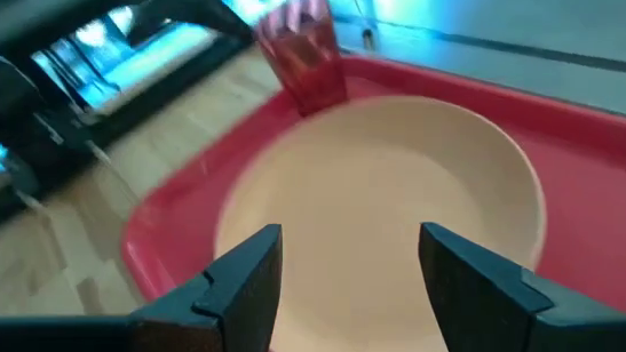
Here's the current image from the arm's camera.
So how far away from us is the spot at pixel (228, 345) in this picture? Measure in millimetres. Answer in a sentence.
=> From the viewpoint of this photo, the spot at pixel (228, 345) is 61mm away.
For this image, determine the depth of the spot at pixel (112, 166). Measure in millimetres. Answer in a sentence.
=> The depth of the spot at pixel (112, 166) is 533mm.
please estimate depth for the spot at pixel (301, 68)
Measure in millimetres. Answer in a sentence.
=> Judging by eye, the spot at pixel (301, 68) is 407mm from the camera.
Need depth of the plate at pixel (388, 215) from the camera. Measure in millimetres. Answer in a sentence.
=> In this image, the depth of the plate at pixel (388, 215) is roughly 313mm.
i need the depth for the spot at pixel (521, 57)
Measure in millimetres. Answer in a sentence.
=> The depth of the spot at pixel (521, 57) is 1734mm.
